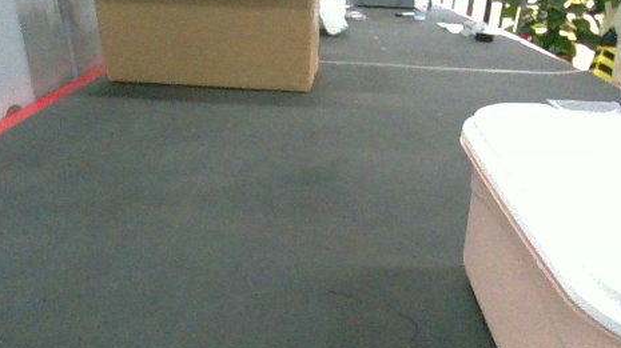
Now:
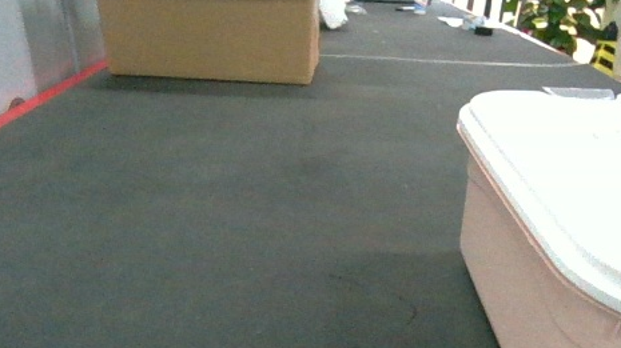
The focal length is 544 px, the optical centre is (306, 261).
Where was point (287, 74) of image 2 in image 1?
[287, 81]
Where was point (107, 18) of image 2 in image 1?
[106, 24]
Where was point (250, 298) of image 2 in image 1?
[248, 314]
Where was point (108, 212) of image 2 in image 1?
[105, 224]
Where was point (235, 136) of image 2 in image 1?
[234, 145]
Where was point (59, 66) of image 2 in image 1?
[57, 72]
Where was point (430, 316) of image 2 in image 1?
[433, 334]
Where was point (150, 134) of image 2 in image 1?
[148, 142]
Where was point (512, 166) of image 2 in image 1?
[518, 183]
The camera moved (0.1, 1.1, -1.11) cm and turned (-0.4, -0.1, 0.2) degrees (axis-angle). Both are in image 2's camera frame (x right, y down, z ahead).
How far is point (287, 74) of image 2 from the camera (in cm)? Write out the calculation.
Same point in image 1: (287, 81)
Lens distortion: small
Without the rotation = (287, 81) rotated by (0.4, 0.1, -0.2) degrees = (287, 77)
Parallax in y = 77 − 74 = 3 px, too small to triangulate
Depth ≈ 117.9 cm
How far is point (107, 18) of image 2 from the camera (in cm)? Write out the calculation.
Same point in image 1: (106, 24)
Lens distortion: small
Without the rotation = (106, 24) rotated by (0.4, 0.1, -0.2) degrees = (106, 20)
Parallax in y = 20 − 18 = 2 px, too small to triangulate
Depth ≈ 114.8 cm
